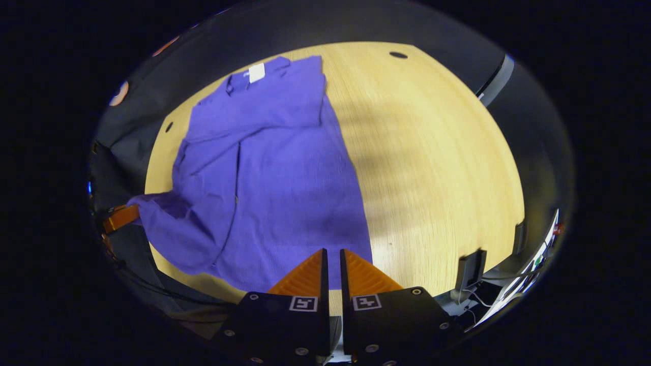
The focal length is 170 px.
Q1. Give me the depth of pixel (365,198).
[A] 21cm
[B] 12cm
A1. A

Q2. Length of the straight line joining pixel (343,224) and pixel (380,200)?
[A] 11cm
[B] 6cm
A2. B

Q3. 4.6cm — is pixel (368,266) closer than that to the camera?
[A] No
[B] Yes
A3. A

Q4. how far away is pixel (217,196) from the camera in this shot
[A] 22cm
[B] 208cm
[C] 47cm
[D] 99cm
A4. A

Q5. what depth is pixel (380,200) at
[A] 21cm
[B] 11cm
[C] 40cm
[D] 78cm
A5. A

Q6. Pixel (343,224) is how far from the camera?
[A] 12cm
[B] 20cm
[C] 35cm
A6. B

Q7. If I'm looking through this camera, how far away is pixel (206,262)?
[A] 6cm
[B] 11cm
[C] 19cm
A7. C

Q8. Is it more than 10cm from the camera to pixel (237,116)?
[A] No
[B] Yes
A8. B

